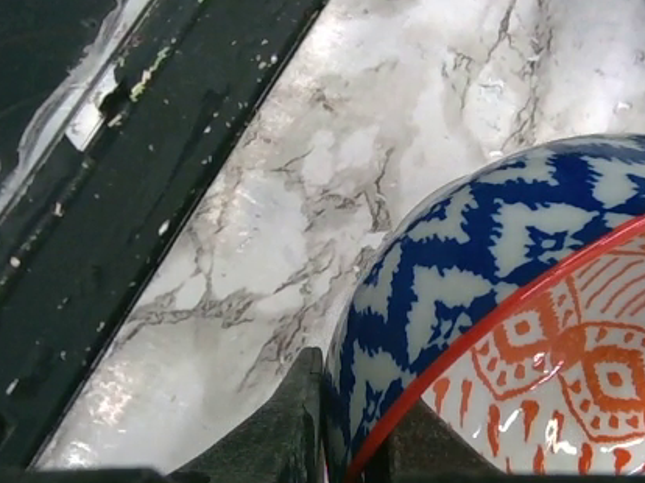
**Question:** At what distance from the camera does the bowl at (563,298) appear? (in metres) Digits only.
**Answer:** 0.158

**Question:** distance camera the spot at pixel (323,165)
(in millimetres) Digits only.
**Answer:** 280

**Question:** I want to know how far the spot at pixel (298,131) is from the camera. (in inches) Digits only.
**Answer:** 11.1

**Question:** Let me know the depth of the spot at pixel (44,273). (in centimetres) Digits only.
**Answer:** 26.2

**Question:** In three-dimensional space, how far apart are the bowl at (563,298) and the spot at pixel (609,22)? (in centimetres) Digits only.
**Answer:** 21.3

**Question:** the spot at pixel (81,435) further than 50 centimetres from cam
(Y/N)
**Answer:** N

